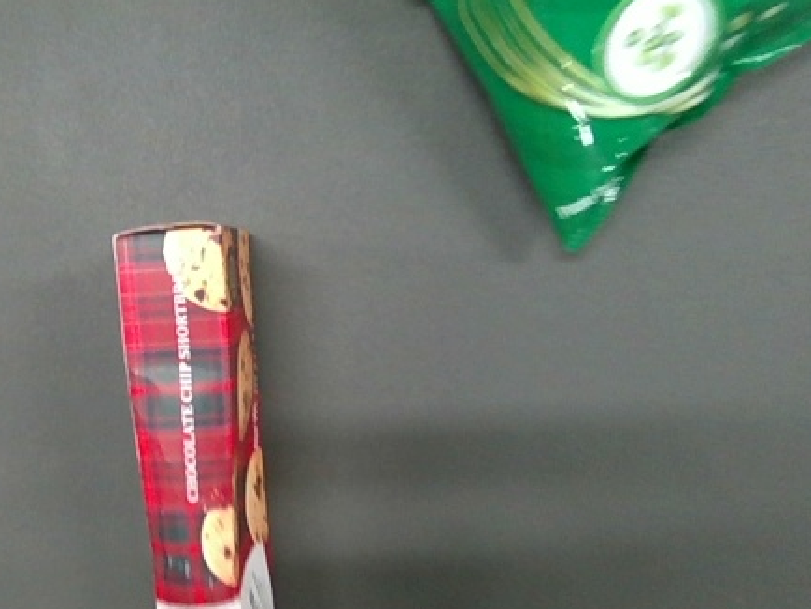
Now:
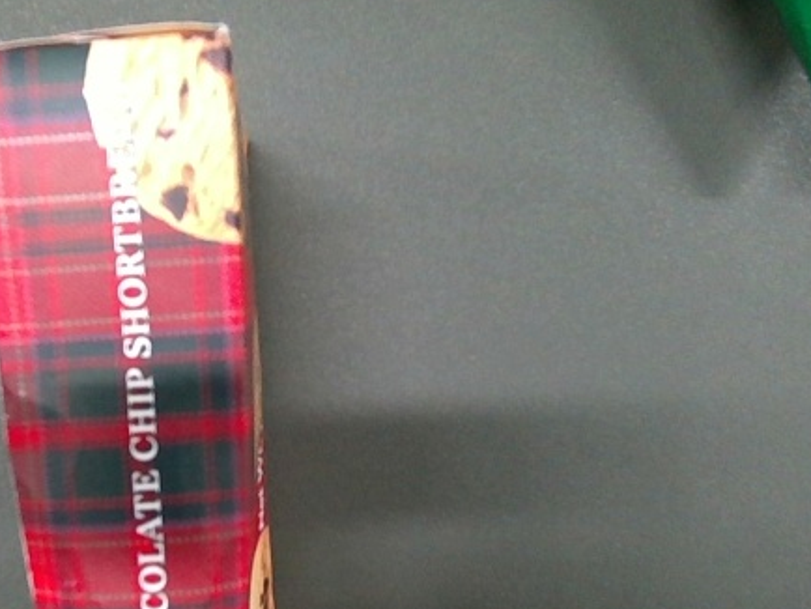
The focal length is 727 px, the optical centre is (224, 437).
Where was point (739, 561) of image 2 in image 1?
[540, 472]
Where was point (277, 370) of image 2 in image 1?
[266, 360]
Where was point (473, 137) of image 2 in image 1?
[375, 230]
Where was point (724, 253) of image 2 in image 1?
[522, 293]
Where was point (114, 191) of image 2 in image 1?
[178, 294]
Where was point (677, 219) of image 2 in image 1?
[493, 274]
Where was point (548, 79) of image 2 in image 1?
[417, 198]
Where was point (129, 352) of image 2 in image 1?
[184, 357]
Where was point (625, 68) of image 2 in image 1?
[459, 191]
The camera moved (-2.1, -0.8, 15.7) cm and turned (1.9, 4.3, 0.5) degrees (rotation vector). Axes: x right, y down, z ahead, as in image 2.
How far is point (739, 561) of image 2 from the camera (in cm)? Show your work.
In image 1: (540, 472)
Lens distortion: small
Corrected for the turn = (540, 472) rotated by (-1.9, -4.3, -0.5) degrees = (478, 492)
Disparity in x = 478 - 739 = -261 px
Pixels from centre = 478 - 224 = 254 px
Depth = (focal length * move right - pixels from centre * move ahead) / disparity = (727 * (-2.1) - 254 * 15.7) / (-261) = (-1526.7 - 3987.8) / (-261) = -5514.5 / (-261) = 21.1 cm
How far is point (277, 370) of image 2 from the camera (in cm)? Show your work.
In image 1: (266, 360)
Lens distortion: small
Corrected for the turn = (266, 360) rotated by (-1.9, -4.3, -0.5) degrees = (211, 384)
Disparity in x = 211 - 277 = -66 px
Pixels from centre = 211 - 224 = -13 px
Depth = (focal length * move right - pixels from centre * move ahead) / disparity = (727 * (-2.1) - (-13) * 15.7) / (-66) = (-1526.7 - (-204.1)) / (-66) = -1322.6 / (-66) = 20.0 cm
